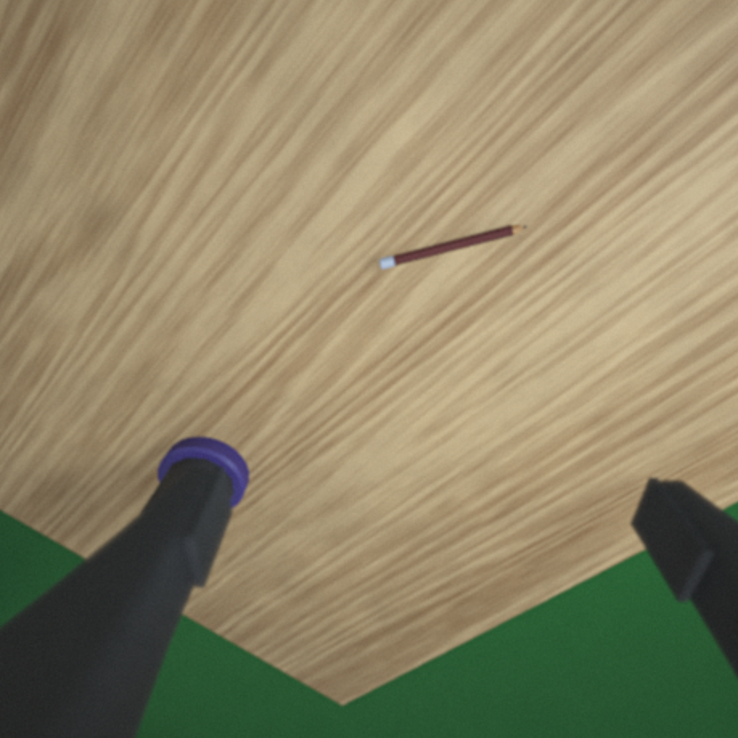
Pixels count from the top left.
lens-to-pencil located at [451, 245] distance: 0.342 meters
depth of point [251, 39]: 0.291 meters
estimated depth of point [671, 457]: 0.439 meters
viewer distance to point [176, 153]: 0.327 meters
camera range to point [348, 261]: 0.361 meters
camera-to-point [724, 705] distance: 1.822 meters
